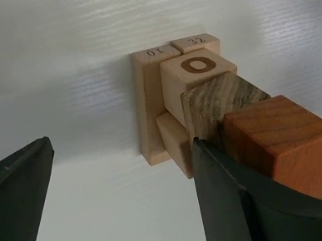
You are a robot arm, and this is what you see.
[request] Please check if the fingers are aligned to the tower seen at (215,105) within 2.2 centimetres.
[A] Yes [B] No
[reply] B
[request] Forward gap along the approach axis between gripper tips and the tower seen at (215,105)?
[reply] 0.6 centimetres.
